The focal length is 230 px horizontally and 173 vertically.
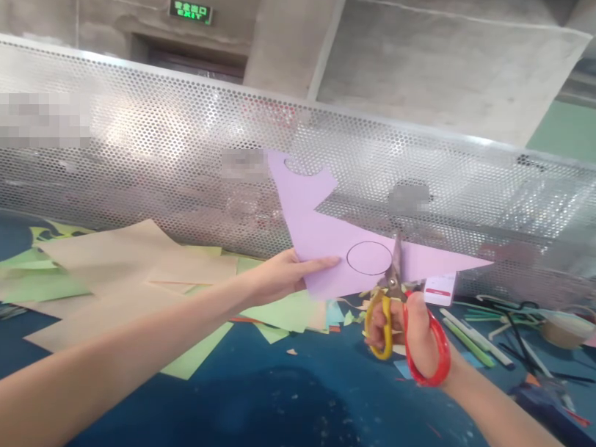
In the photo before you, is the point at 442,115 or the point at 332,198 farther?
the point at 442,115

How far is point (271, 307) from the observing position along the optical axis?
41.0 centimetres

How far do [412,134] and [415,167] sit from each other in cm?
17.3

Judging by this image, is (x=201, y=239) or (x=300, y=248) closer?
(x=300, y=248)

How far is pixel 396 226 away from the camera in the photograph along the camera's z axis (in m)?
1.031

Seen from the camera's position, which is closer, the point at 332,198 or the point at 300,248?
the point at 300,248

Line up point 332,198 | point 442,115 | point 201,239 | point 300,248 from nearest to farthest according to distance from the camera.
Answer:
point 300,248 → point 201,239 → point 332,198 → point 442,115

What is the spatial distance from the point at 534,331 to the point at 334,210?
745 millimetres

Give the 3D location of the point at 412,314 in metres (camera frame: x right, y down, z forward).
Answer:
(0.109, 0.114, 0.213)

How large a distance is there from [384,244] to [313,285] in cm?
11.2

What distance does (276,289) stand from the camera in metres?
0.265

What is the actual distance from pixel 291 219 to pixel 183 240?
1.424 feet

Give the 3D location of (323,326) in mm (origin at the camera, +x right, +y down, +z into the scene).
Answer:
(43, 226, 389)

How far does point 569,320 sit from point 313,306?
53.8cm

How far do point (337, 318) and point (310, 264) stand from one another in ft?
0.720

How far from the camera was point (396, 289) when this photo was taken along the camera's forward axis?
0.864ft

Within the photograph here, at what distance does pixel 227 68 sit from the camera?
194.5 cm

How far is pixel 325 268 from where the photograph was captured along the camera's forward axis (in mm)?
279

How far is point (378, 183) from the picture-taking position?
974 millimetres

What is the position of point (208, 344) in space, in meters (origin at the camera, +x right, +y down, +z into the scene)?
(-0.117, 0.212, 0.324)

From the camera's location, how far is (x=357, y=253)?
0.957 ft

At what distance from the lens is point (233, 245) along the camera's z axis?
0.623 meters

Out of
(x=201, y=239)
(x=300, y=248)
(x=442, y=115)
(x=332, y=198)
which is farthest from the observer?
(x=442, y=115)
